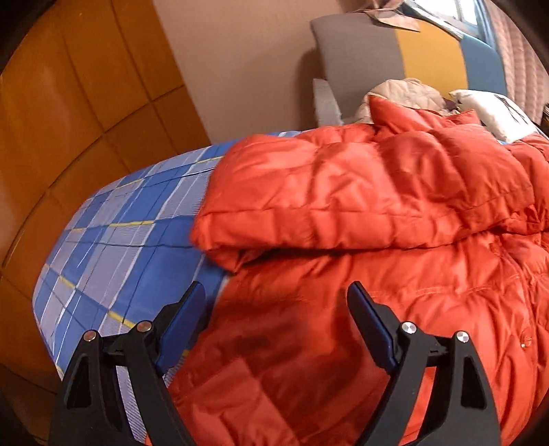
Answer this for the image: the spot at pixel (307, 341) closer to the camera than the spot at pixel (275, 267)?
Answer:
Yes
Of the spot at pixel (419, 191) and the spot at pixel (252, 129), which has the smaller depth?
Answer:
The spot at pixel (419, 191)
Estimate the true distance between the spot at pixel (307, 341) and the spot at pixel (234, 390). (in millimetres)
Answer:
55 mm
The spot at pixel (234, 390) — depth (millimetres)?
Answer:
99 mm
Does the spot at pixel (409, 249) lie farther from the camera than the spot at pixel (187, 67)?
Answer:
No
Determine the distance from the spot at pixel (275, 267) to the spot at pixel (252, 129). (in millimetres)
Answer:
1426 mm
